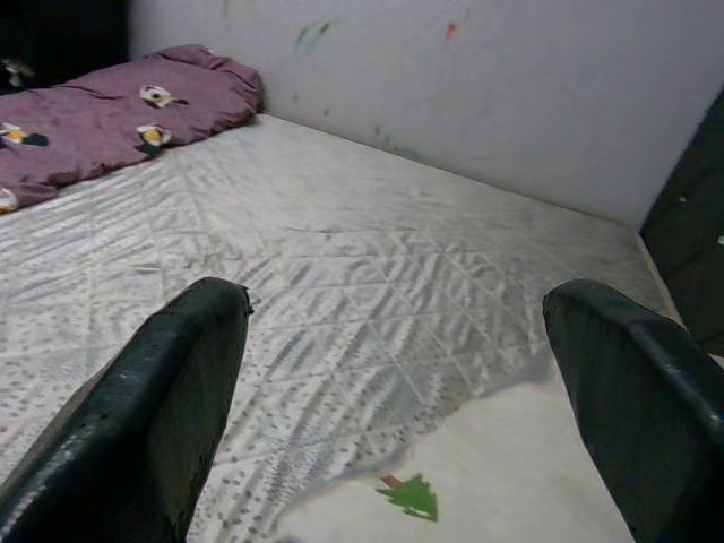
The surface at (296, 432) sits 0.532 m from the camera.
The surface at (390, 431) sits 0.562 m from the camera.
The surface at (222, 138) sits 1.270 m from the camera.
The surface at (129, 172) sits 0.993 m from the camera.
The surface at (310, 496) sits 0.374 m from the camera.
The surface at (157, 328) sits 0.069 m from the camera.
